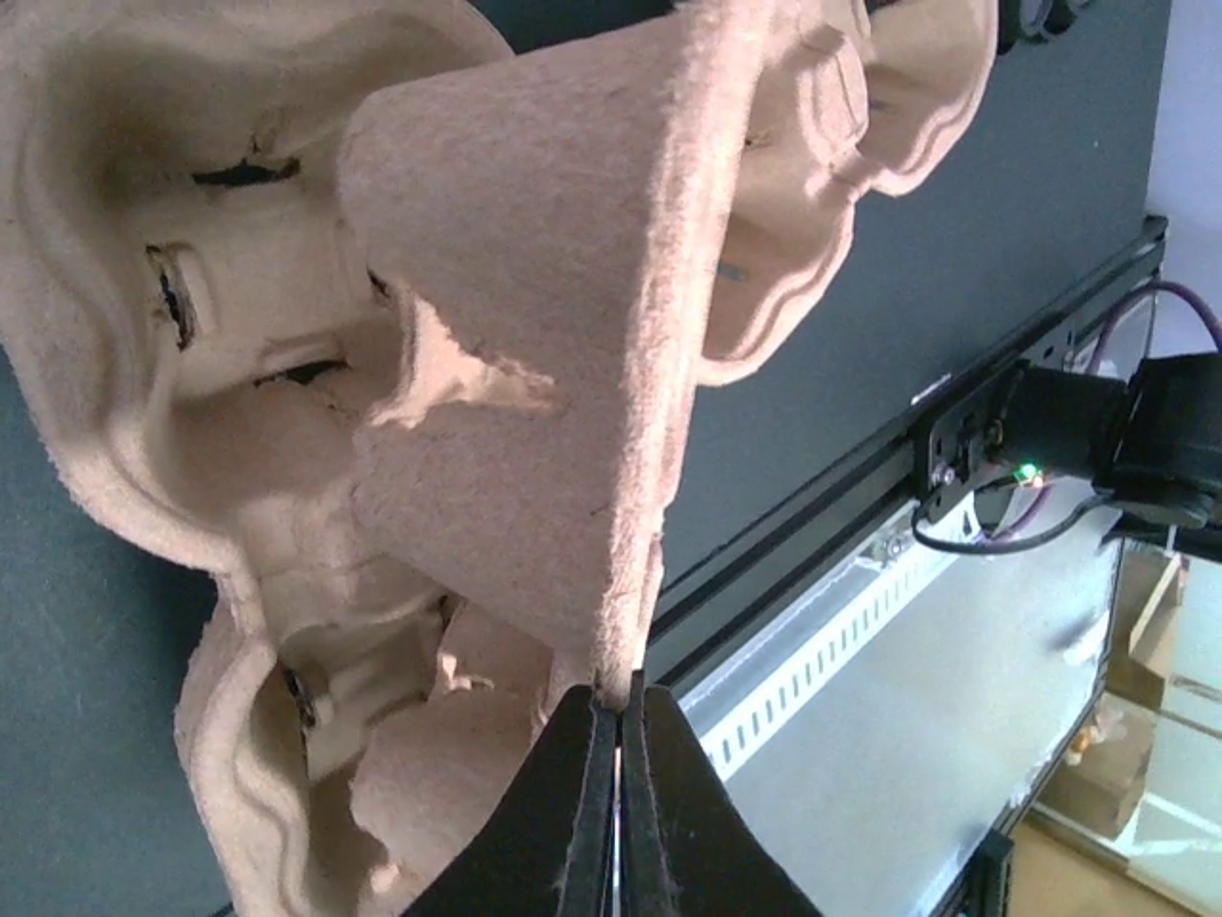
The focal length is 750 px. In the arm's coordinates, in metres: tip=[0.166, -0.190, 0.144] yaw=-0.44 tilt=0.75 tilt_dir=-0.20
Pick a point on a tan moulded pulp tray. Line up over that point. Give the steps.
Tan moulded pulp tray: pixel (298, 300)
Where the gripper would land: (264, 480)
Offset right in the picture ≈ 0.004 m
Offset up in the picture ≈ 0.048 m
Picture right, in the arm's axes = (cos(yaw), sin(yaw)) = (cos(-0.44), sin(-0.44)) = (0.905, -0.426)
Picture up, in the arm's axes = (-sin(yaw), cos(yaw)) = (0.426, 0.905)
Move = offset right × picture right + offset up × picture up = 0.004 × (0.905, -0.426) + 0.048 × (0.426, 0.905) = (0.024, 0.042) m
New position = tip + move = (0.166, -0.190) + (0.024, 0.042) = (0.190, -0.148) m
Distance to move = √(0.024² + 0.042²) = 0.048 m
Already lined up (within 0.02 m)? 0.048 ≥ 0.02, so no
